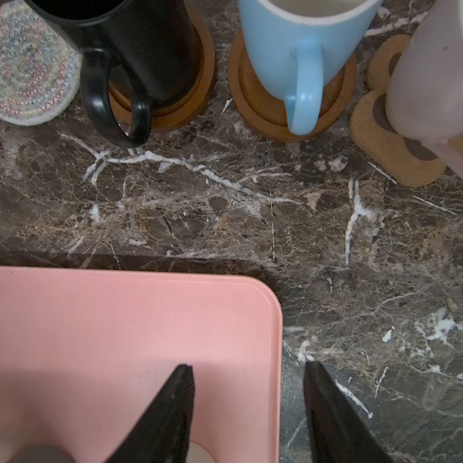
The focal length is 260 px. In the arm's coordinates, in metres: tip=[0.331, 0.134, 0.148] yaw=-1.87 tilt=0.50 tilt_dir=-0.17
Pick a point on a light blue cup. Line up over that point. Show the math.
Light blue cup: at (302, 36)
Spot straight below the gripper: (256, 295)
Offset right in the picture ≈ 0.025 m
Offset up in the picture ≈ 0.139 m
Picture right, in the arm's axes = (cos(yaw), sin(yaw)) = (cos(-1.87), sin(-1.87)) = (-0.295, -0.956)
Picture up, in the arm's axes = (-sin(yaw), cos(yaw)) = (0.956, -0.295)
Move = offset right × picture right + offset up × picture up = 0.025 × (-0.295, -0.956) + 0.139 × (0.956, -0.295) = (0.126, -0.065) m
Goal = tip + move = (0.331, 0.134) + (0.126, -0.065) = (0.457, 0.069) m
Length of the move = √(0.126² + (-0.065)²) = 0.142 m
Lined up before the move (within 0.02 m)? 0.142 ≥ 0.02, so no
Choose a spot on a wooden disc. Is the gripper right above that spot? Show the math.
Wooden disc: at (261, 108)
Spot straight below the gripper: (256, 295)
Offset right in the picture ≈ 0.005 m
Offset up in the picture ≈ 0.150 m
Picture right, in the arm's axes = (cos(yaw), sin(yaw)) = (cos(-1.87), sin(-1.87)) = (-0.295, -0.956)
Picture up, in the arm's axes = (-sin(yaw), cos(yaw)) = (0.956, -0.295)
Move = offset right × picture right + offset up × picture up = 0.005 × (-0.295, -0.956) + 0.150 × (0.956, -0.295) = (0.142, -0.049) m
Goal = tip + move = (0.331, 0.134) + (0.142, -0.049) = (0.473, 0.085) m
Length of the move = √(0.142² + (-0.049)²) = 0.150 m
Lined up (within 0.02 m)? 0.150 ≥ 0.02, so no
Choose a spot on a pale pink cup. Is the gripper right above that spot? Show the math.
Pale pink cup: at (456, 89)
Spot straight below the gripper: (256, 295)
Offset right in the picture ≈ 0.107 m
Offset up in the picture ≈ 0.120 m
Picture right, in the arm's axes = (cos(yaw), sin(yaw)) = (cos(-1.87), sin(-1.87)) = (-0.295, -0.956)
Picture up, in the arm's axes = (-sin(yaw), cos(yaw)) = (0.956, -0.295)
Move = offset right × picture right + offset up × picture up = 0.107 × (-0.295, -0.956) + 0.120 × (0.956, -0.295) = (0.083, -0.138) m
Goal = tip + move = (0.331, 0.134) + (0.083, -0.138) = (0.414, -0.004) m
Length of the move = √(0.083² + (-0.138)²) = 0.161 m
Lined up (within 0.02 m)? 0.161 ≥ 0.02, so no
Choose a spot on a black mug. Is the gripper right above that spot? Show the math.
Black mug: at (135, 39)
Spot straight below the gripper: (256, 295)
Offset right in the picture ≈ -0.066 m
Offset up in the picture ≈ 0.154 m
Picture right, in the arm's axes = (cos(yaw), sin(yaw)) = (cos(-1.87), sin(-1.87)) = (-0.295, -0.956)
Picture up, in the arm's axes = (-sin(yaw), cos(yaw)) = (0.956, -0.295)
Move = offset right × picture right + offset up × picture up = -0.066 × (-0.295, -0.956) + 0.154 × (0.956, -0.295) = (0.167, 0.018) m
Goal = tip + move = (0.331, 0.134) + (0.167, 0.018) = (0.498, 0.152) m
Length of the move = √(0.167² + 0.018²) = 0.168 m
Lined up (within 0.02 m)? 0.168 ≥ 0.02, so no
